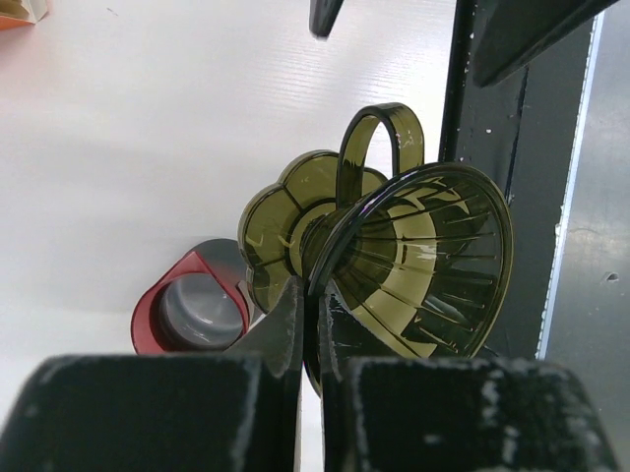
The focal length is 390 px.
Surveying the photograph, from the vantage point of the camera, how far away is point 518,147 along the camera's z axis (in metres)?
0.371

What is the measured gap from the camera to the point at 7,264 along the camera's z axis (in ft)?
1.157

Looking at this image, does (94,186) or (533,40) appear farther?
(94,186)

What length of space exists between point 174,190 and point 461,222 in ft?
0.895

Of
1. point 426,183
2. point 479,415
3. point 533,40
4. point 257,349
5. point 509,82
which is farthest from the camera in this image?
point 509,82

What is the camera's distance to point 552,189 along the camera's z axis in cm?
37.9

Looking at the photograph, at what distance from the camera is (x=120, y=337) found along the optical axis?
0.367 m

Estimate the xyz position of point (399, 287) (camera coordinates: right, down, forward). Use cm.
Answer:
(4.0, 2.4, 19.2)

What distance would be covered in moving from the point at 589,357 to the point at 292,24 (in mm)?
450

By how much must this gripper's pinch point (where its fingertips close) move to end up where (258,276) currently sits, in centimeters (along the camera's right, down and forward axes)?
(-2.7, 0.0, 3.3)

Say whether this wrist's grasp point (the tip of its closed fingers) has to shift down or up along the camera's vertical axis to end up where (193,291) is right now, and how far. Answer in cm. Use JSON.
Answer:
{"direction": "down", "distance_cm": 3.2}

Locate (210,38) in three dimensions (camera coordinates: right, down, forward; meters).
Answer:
(-0.098, -0.181, 0.345)

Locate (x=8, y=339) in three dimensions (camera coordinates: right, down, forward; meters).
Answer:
(-0.293, 0.095, 0.360)

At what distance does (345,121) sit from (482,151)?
0.137 m

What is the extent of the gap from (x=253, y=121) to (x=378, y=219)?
0.704ft

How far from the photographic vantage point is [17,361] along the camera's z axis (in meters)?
0.362

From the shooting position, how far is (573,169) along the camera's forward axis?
37.8cm

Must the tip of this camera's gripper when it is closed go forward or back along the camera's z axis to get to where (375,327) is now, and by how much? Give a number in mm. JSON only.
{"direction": "forward", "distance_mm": 38}

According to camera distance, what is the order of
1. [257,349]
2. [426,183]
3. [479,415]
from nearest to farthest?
[479,415], [257,349], [426,183]

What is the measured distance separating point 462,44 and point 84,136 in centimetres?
36.2

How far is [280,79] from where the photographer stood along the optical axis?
0.353 metres

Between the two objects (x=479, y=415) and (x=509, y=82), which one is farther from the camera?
(x=509, y=82)

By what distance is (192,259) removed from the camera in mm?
248

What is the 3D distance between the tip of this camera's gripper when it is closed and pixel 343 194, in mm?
47

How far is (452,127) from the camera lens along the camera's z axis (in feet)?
1.213

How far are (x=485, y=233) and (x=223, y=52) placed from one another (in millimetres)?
292
